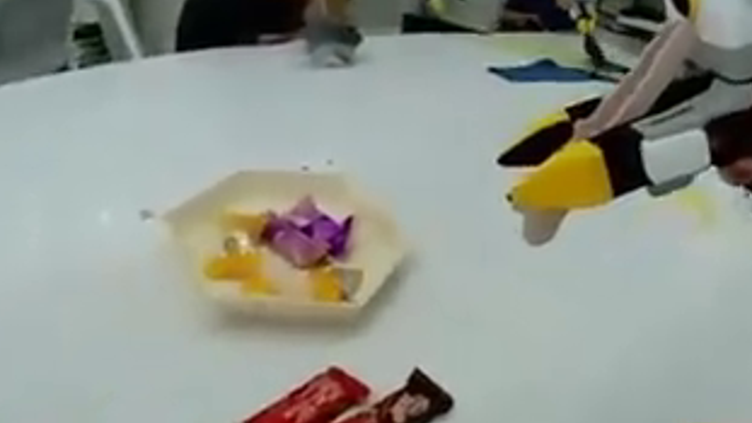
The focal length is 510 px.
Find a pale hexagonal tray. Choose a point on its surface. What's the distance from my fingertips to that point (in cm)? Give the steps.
Where the fingertips would meet: at (366, 401), depth: about 12.4 cm
Pale hexagonal tray: at (252, 192), depth: about 50.5 cm
Ahead = object depth - fingertip depth = 50.5 - 12.4 = 38.1 cm
Right of the fingertips: about -12.2 cm
Down from the fingertips: about -6.2 cm
Straight-line distance = sqrt(ahead^2 + right^2 + down^2) = sqrt(38.1^2 + (-12.2)^2 + (-6.2)^2) = 40.5 cm
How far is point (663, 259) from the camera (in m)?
0.514
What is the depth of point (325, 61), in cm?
99.3
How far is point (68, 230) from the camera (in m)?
0.431
